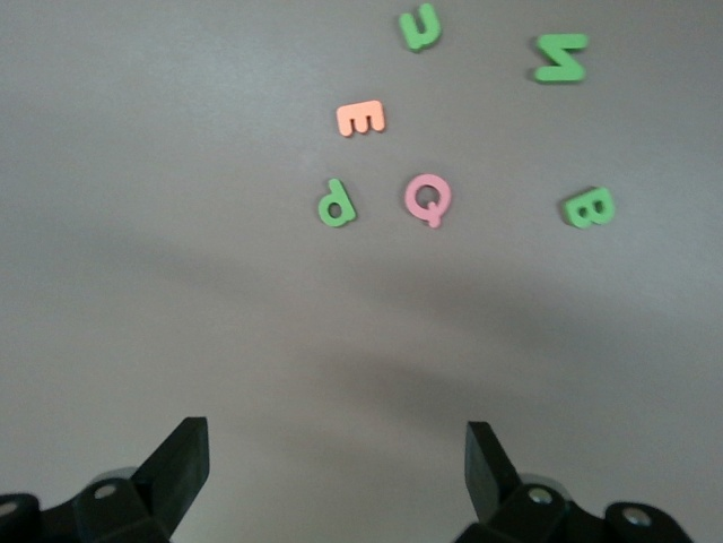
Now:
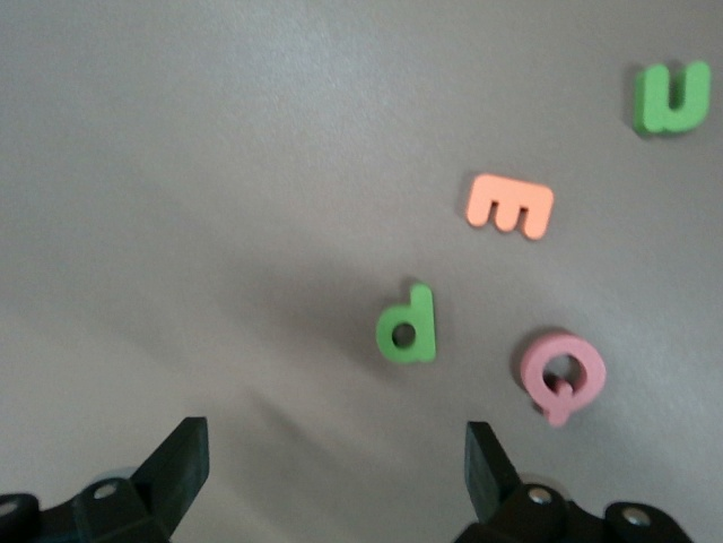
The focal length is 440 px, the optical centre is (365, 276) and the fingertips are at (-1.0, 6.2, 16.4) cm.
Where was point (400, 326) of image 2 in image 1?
[331, 205]
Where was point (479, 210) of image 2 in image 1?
[346, 127]
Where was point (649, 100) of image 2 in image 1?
[407, 32]
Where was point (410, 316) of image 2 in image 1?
[334, 198]
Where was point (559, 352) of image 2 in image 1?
[419, 185]
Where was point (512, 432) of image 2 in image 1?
[415, 241]
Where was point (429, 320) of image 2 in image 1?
[345, 196]
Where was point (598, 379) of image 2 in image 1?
[446, 191]
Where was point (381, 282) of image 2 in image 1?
[311, 185]
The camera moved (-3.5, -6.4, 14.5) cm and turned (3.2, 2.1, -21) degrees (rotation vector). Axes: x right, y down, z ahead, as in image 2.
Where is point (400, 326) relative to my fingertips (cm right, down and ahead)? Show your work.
In image 1: (331, 205)
Lens distortion: small
Without the rotation = (331, 205) rotated by (-3.2, -2.1, 21) degrees = (339, 219)
Disparity in y = 219 - 326 = -107 px
Pixels from centre = 219 - 276 = -57 px
Depth = (focal length · move down - pixels from centre · move ahead) / disparity = (440 · (-6.4) - (-57) · 14.5) / (-107) = (-2816 - (-826.5)) / (-107) = -1989.5 / (-107) = 18.6 cm
Right of the camera = (x - centre x) · depth / focal length = (400 - 365) · 18.6 / 440 = 1.5 cm
Down from the camera = (y - centre y) · depth / focal length = (326 - 276) · 18.6 / 440 = 2.1 cm
From the fingertips = (right, down, depth) - fingertips = (1.5, 2.1, 18.6) - (-1.0, 6.2, 16.4) = (2.5, -4.1, 2.2) cm
Would closing now pinch that exact spot? no
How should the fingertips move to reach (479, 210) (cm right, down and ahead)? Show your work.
In image 1: (346, 127)
Lens distortion: small
Without the rotation = (346, 127) rotated by (-3.2, -2.1, 21) degrees = (380, 154)
Disparity in x = 380 - 479 = -99 px
Pixels from centre = 380 - 365 = 15 px
Depth = (focal length · move right - pixels from centre · move ahead) / disparity = (440 · (-3.5) - 15 · 14.5) / (-99) = (-1540 - 217.5) / (-99) = -1757.5 / (-99) = 17.8 cm
Right of the camera = (x - centre x) · depth / focal length = (479 - 365) · 17.8 / 440 = 4.6 cm
Down from the camera = (y - centre y) · depth / focal length = (210 - 276) · 17.8 / 440 = -2.7 cm
From the fingertips = (right, down, depth) - fingertips = (4.6, -2.7, 17.8) - (-1.0, 6.2, 16.4) = (5.6, -8.9, 1.4) cm
Would closing now pinch that exact spot? no
